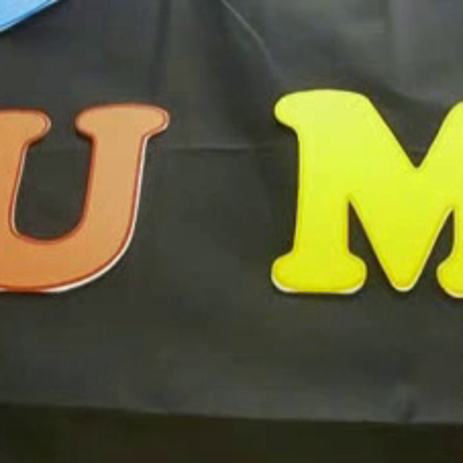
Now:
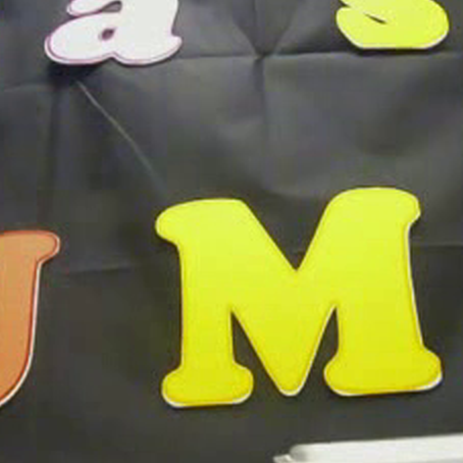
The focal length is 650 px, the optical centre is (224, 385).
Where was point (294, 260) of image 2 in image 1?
[415, 157]
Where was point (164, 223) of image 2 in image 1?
[282, 108]
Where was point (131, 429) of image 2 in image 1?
[236, 311]
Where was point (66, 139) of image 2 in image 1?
[178, 22]
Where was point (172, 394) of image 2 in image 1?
[281, 278]
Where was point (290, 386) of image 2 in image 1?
[403, 282]
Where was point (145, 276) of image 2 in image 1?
[259, 159]
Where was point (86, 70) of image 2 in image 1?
out of view
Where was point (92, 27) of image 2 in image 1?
out of view
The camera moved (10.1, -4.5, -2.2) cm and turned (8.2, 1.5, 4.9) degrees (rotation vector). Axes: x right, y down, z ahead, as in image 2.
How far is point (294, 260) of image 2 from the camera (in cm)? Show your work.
Match in image 1: (415, 157)
Lens distortion: too large to triangulate
Estimated depth ≈ 79.6 cm
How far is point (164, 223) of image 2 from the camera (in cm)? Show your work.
Match in image 1: (282, 108)
Lens distortion: too large to triangulate
Estimated depth ≈ 80.2 cm
